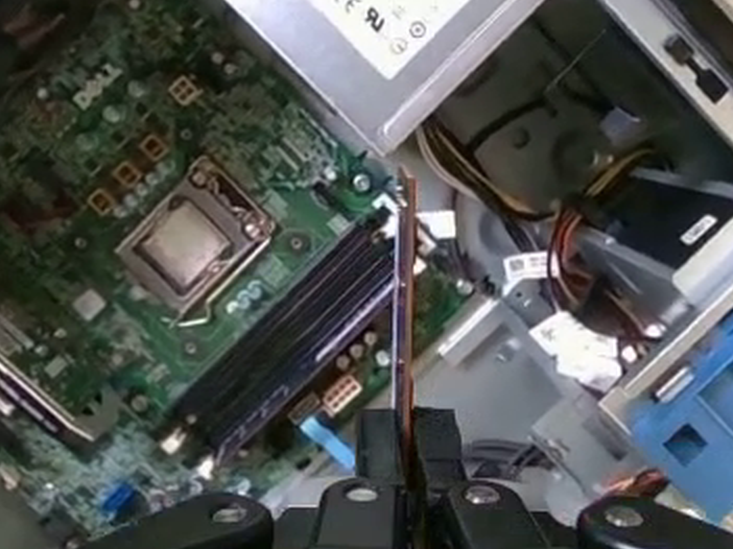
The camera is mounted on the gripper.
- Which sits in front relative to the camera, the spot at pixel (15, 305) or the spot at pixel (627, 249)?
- the spot at pixel (627, 249)
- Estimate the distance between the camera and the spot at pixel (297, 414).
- 41 cm
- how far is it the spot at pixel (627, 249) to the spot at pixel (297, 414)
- 18 cm
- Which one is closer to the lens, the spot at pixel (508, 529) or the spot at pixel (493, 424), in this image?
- the spot at pixel (508, 529)
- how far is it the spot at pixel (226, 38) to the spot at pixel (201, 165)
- 6 cm
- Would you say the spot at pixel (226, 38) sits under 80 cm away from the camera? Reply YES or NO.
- YES
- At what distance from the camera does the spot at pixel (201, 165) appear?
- 39 cm
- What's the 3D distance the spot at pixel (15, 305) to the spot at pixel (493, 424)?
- 25 cm
